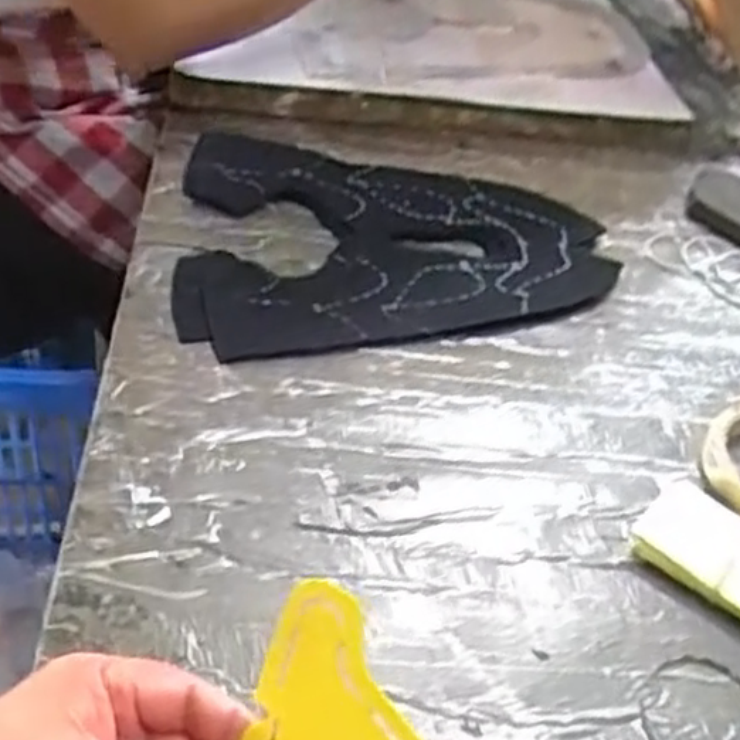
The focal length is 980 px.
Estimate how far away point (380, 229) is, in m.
0.681
